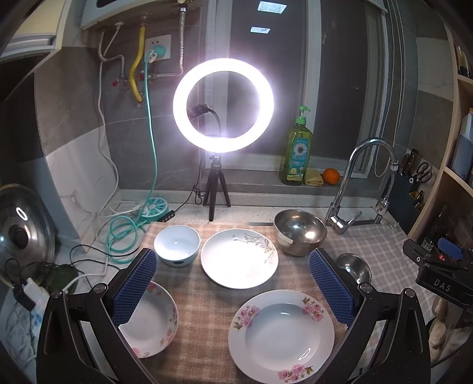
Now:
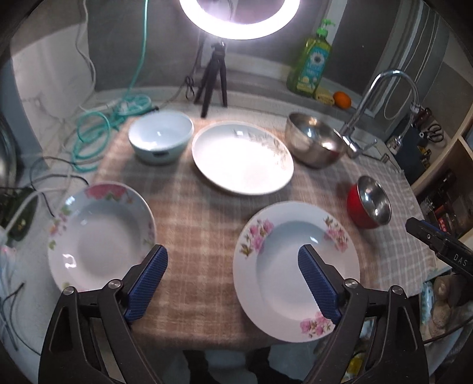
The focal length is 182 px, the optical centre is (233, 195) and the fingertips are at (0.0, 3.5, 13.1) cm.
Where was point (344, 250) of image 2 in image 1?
[320, 320]
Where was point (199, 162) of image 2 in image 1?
[206, 267]
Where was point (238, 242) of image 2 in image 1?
[232, 321]
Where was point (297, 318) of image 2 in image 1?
[276, 369]
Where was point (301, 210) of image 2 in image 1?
[283, 296]
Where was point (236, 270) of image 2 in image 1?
[231, 338]
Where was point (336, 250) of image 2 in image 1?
[313, 321]
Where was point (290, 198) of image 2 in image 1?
[276, 286]
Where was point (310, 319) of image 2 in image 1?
[286, 370]
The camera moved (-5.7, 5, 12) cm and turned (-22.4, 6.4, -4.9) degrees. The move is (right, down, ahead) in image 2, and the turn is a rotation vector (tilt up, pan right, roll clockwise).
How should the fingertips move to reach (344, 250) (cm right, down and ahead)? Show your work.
Match in image 1: (320, 320)
Lens distortion: significant, but it mostly cancels in the depth
With the camera's turn undone = (320, 320) rotated by (22.4, -6.4, 4.9) degrees = (279, 236)
Parallax in x = 279 - 344 = -65 px
Pixels from centre = 279 - 233 = 46 px
Depth = (focal length * move right - pixels from centre * move ahead) / parallax = (182 * (-5.7) - 46 * 12) / (-65) = (-1037.4 - 552) / (-65) = -1589.4 / (-65) = 24.5 cm
Right of the camera: about 18.1 cm
Down from the camera: about 9.0 cm
Offset = (right, down, depth) - fingertips = (18.1, 9.0, 24.5) - (0.0, 3.5, 13.1) = (18.1, 5.5, 11.4) cm
Is that point where the fingertips would close? no
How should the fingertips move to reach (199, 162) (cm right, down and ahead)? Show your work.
Match in image 1: (206, 267)
Lens distortion: too large to triangulate
Depth: about 28.2 cm
Right of the camera: about -5.4 cm
Down from the camera: about -5.2 cm
Offset = (right, down, depth) - fingertips = (-5.4, -5.2, 28.2) - (0.0, 3.5, 13.1) = (-5.4, -8.7, 15.1) cm
Is that point where the fingertips would close? no
